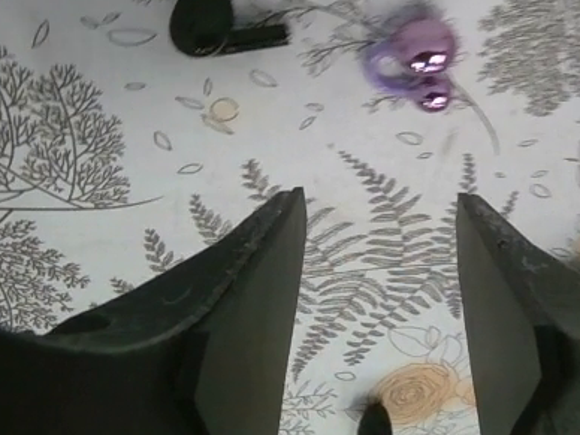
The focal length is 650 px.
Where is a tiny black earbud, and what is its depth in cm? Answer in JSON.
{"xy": [205, 35], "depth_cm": 15.7}
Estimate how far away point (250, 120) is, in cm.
18.5
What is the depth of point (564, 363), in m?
0.065
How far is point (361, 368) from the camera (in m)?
0.253
